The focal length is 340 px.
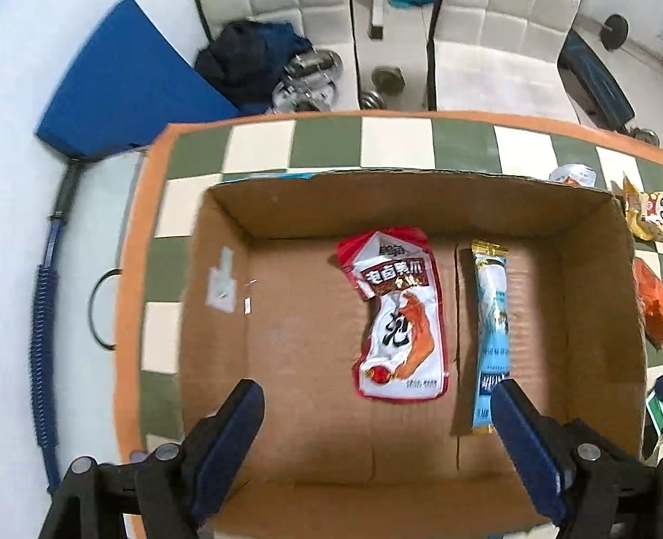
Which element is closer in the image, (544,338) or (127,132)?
(544,338)

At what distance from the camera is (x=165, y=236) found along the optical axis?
0.350 metres

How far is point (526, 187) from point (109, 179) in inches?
19.67

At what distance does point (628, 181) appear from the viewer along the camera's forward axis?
0.282m

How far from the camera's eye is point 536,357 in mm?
266

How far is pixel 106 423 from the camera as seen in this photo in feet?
1.026

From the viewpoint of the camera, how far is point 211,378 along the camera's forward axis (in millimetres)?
237

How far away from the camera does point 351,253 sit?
0.293 m

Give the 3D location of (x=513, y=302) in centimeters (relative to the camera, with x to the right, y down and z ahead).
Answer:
(17.0, 3.0, 28.2)

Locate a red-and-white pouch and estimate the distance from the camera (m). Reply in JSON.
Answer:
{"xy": [401, 319], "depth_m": 0.284}

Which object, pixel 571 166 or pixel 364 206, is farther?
pixel 571 166

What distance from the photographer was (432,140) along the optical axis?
1.116 feet

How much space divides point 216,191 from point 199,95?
1.687 ft

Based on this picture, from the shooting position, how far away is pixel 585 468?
0.054 m

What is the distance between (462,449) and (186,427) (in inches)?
9.12

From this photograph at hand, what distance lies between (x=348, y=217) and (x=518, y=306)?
0.588ft

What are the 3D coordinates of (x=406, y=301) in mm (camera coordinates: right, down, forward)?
(65, 27, 285)
